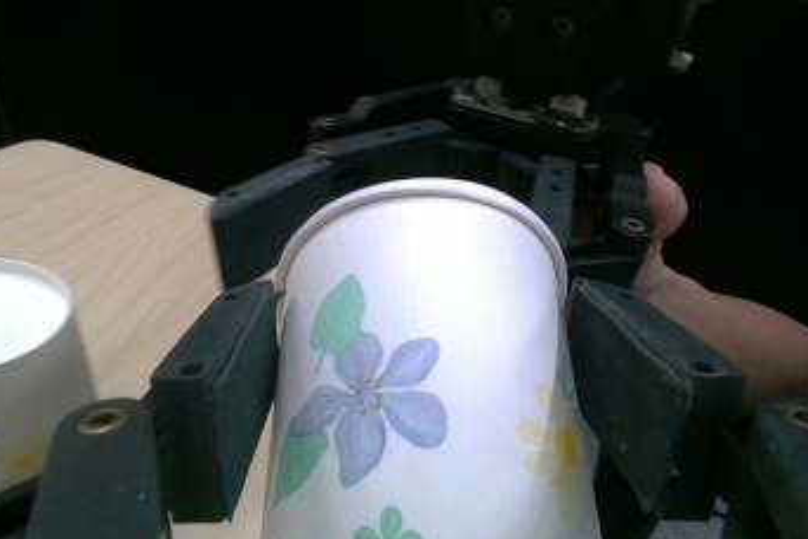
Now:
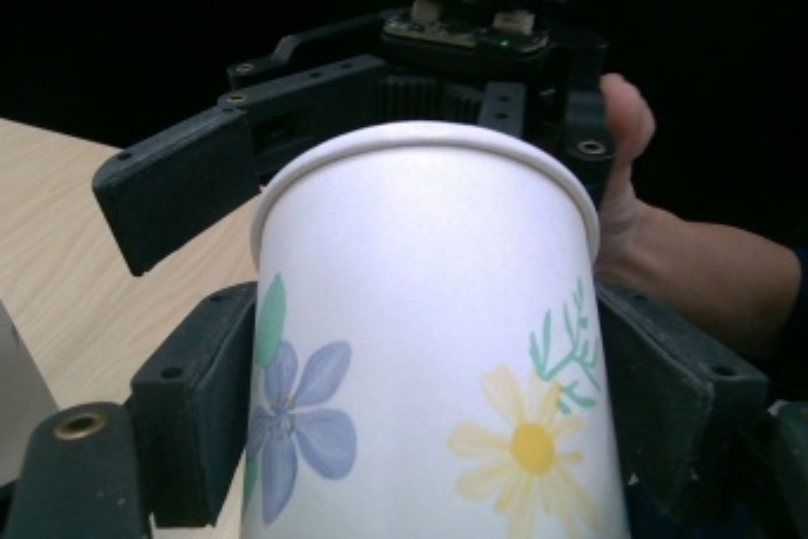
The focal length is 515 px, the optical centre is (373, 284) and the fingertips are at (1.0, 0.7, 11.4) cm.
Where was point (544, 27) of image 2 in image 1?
[595, 112]
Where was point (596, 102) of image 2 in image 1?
[639, 185]
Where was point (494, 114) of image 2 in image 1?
[549, 186]
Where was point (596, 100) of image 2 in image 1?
[639, 183]
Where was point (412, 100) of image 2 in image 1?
[471, 164]
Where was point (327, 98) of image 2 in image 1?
[398, 155]
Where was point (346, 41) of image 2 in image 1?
[414, 105]
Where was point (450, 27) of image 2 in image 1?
[510, 103]
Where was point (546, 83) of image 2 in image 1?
[592, 159]
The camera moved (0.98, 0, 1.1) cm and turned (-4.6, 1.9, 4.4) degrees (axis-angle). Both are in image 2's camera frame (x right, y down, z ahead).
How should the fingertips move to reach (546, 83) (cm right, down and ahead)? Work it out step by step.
Match in image 1: (592, 159)
Lens distortion: small
Without the rotation = (592, 159) rotated by (4.6, -1.9, -4.4) degrees = (565, 100)
Disparity in x = 565 - 546 = 19 px
Pixels from centre = 565 - 373 = 192 px
Depth = (focal length × move right - pixels from centre × move ahead) / disparity = (515 × 0.98 - 192 × 1.1) / 19 = (504.7 - 211.2) / 19 = 293.5 / 19 = 15.4 cm
Right of the camera = (x - centre x) × depth / focal length = (546 - 373) × 15.4 / 515 = 5.2 cm
Down from the camera = (y - centre y) × depth / focal length = (83 - 284) × 15.4 / 515 = -6.0 cm
From the fingertips = (right, down, depth) - fingertips = (5.2, -6.0, 15.4) - (1.0, 0.7, 11.4) = (4.2, -6.7, 4.0) cm
Would the fingertips close on that exact spot? no
